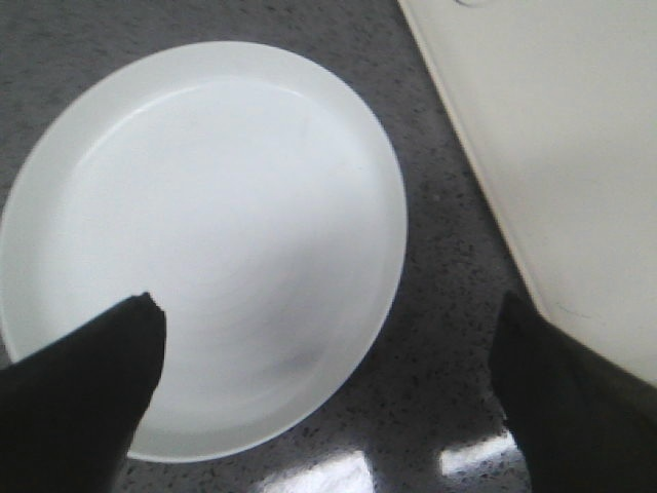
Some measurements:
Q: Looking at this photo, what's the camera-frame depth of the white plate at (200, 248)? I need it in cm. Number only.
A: 23.8
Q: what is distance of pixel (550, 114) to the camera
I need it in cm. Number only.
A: 23.1
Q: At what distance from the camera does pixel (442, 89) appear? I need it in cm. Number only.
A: 23.3
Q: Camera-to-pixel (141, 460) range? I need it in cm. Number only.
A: 21.6
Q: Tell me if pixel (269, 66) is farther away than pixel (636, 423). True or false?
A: true
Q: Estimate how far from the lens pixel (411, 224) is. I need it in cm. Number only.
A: 23.0
